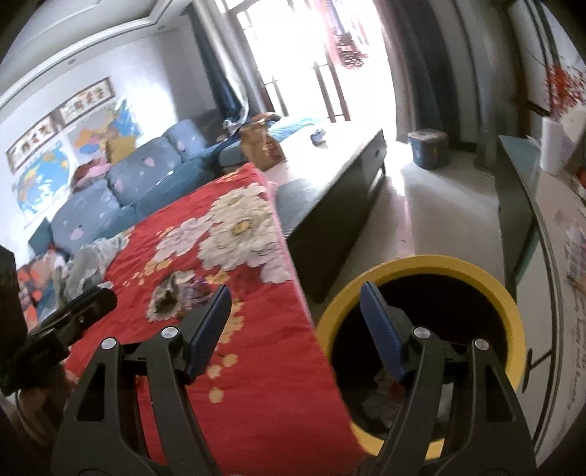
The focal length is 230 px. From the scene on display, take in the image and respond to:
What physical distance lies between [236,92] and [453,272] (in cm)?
281.5

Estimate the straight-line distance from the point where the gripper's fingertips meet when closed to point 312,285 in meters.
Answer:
0.69

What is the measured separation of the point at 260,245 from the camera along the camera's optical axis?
0.33 metres

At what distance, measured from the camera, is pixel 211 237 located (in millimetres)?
403

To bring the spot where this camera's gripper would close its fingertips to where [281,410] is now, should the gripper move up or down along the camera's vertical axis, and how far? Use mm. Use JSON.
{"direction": "down", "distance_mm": 107}

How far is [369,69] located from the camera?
207.8cm

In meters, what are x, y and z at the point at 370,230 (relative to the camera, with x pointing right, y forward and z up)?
(0.419, 1.162, 0.015)

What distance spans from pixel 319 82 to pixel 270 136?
4.906ft

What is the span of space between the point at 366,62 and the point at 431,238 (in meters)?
2.38

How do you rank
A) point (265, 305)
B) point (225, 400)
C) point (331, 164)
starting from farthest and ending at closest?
1. point (331, 164)
2. point (265, 305)
3. point (225, 400)

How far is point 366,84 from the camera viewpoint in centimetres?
216.6

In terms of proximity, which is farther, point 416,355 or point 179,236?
point 179,236

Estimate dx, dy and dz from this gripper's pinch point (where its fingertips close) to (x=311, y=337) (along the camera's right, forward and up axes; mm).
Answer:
(16, 68, -62)

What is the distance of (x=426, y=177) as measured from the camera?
137.0cm

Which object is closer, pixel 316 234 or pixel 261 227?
pixel 261 227

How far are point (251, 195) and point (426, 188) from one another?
1.26m

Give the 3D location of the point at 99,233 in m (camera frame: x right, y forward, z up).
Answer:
(-1.930, 1.636, -0.005)

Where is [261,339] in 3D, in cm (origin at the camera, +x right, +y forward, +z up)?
(-3.1, 20.8, -10.7)

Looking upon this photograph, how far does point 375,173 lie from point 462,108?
3.461 feet

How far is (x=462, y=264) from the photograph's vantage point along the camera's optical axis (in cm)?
24.9

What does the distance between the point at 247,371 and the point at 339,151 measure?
102.4 cm

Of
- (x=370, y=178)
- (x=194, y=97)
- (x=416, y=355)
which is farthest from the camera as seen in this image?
(x=194, y=97)

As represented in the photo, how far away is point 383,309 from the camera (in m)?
0.09

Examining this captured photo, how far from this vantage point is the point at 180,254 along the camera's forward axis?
40.3cm

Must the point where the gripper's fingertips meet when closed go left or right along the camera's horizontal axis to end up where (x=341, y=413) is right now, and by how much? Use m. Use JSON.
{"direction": "right", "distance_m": 0.037}

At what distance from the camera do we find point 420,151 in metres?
1.40

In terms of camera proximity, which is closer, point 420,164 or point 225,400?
point 225,400
